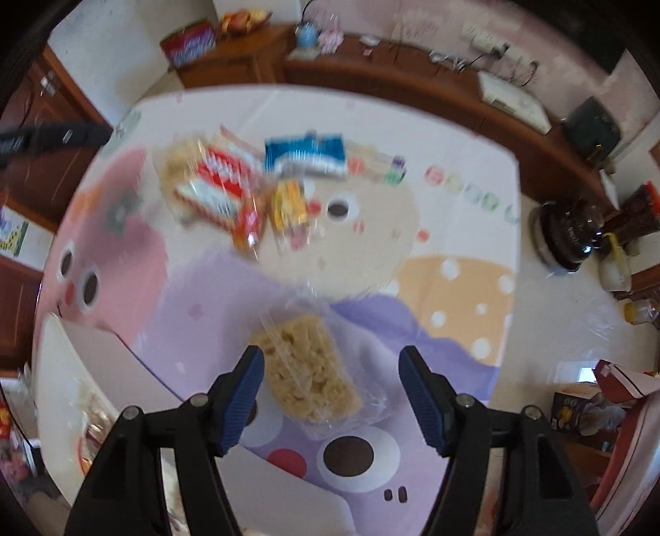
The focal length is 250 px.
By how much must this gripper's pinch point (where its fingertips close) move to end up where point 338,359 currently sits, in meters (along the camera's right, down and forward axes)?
(0.004, 0.013, 0.031)

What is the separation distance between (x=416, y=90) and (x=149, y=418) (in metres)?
1.057

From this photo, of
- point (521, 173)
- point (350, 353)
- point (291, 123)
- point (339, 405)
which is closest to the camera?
point (339, 405)

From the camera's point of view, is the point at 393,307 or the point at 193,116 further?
the point at 193,116

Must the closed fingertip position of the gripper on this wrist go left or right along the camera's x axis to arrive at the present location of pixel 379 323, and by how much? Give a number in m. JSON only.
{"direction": "right", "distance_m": 0.036}

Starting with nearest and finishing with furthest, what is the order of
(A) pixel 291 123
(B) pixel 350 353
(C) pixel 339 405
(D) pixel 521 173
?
(C) pixel 339 405 → (B) pixel 350 353 → (A) pixel 291 123 → (D) pixel 521 173

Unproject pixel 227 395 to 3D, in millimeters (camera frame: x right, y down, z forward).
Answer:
(-37, 40, 79)

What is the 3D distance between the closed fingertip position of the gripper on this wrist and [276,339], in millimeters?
47

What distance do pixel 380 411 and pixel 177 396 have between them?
176 millimetres

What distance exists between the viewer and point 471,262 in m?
0.195

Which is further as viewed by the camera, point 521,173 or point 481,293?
point 521,173

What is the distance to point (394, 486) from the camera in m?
0.155

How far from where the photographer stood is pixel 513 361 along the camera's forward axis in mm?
794

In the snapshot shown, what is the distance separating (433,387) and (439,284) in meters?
0.127

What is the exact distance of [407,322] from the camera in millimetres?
187

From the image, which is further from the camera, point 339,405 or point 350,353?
point 350,353

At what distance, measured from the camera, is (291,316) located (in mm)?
192

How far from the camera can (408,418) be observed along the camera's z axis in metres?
0.170

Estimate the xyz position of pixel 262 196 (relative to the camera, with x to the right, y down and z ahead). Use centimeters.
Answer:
(-5.6, -7.2, 19.1)

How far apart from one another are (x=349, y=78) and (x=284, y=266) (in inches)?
37.85

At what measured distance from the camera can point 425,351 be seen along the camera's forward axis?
0.594 ft

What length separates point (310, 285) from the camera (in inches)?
7.75

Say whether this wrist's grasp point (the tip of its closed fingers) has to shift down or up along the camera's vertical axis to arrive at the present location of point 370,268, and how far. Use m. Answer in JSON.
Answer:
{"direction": "up", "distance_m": 0.049}

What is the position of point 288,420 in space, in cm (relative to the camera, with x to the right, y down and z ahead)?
(-3.3, 10.6, 17.4)

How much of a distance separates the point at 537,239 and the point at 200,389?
126.8 cm

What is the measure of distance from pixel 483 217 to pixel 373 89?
894 millimetres

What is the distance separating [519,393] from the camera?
2.495ft
